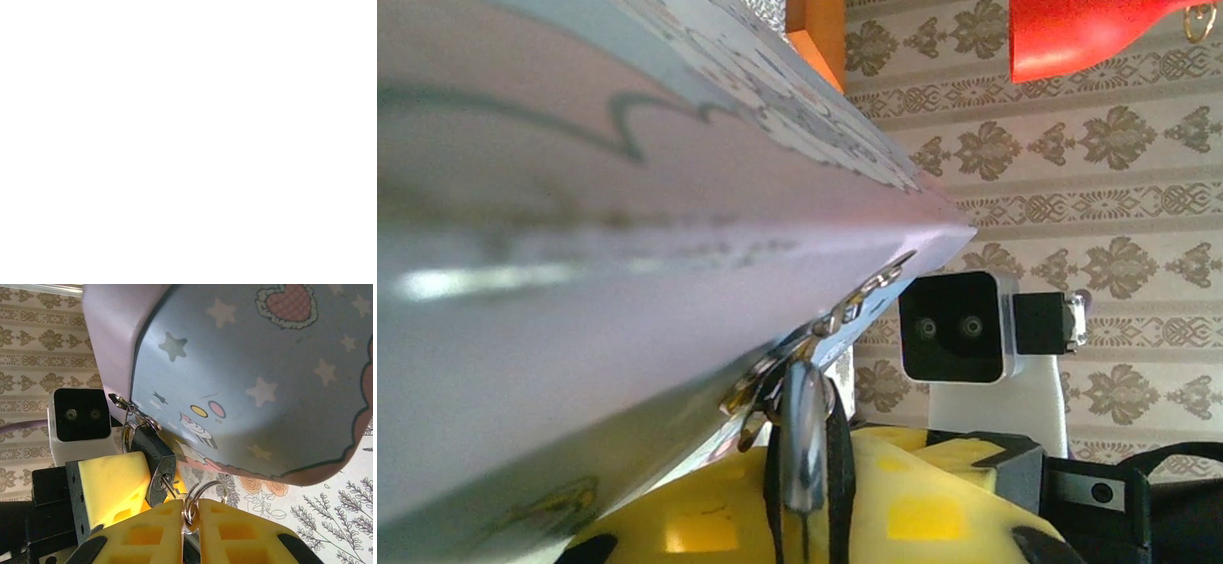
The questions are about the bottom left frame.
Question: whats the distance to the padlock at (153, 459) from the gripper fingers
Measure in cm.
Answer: The straight-line distance between the gripper tips and the padlock at (153, 459) is 2.9 centimetres.

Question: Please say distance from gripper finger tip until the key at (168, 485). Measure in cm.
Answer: The straight-line distance between the gripper tips and the key at (168, 485) is 2.4 centimetres.

